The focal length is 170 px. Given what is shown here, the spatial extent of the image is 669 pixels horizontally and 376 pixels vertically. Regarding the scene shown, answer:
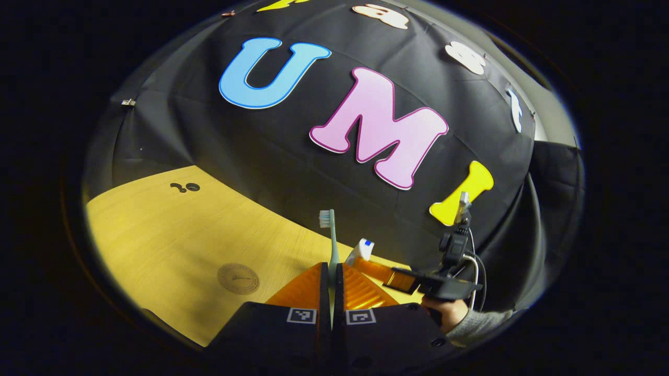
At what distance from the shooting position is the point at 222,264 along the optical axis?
283mm

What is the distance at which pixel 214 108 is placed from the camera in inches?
15.21

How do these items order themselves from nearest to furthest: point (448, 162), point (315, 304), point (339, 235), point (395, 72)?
point (315, 304)
point (395, 72)
point (448, 162)
point (339, 235)

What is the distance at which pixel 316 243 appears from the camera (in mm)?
573

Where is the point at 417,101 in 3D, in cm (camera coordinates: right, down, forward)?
(24.8, -30.4, 38.6)

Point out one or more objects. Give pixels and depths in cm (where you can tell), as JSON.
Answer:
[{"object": "toothbrush", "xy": [334, 254]}, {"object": "coaster", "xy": [238, 278], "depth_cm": 27.6}, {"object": "desktop", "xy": [157, 235]}]

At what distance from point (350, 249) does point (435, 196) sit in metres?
0.398

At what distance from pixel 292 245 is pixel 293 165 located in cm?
28.6

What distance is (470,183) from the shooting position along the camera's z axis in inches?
19.05

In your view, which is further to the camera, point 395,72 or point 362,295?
point 395,72

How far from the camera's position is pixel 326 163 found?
47.8 centimetres

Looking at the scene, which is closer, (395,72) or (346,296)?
(346,296)

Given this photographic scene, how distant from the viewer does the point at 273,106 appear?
15.53 inches

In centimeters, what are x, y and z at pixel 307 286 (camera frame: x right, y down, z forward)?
(-1.7, 6.8, 8.9)

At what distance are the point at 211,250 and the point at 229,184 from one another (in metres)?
0.353

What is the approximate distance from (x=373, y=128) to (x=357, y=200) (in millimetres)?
257

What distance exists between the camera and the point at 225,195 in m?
0.523

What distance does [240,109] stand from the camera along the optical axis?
39.2 centimetres
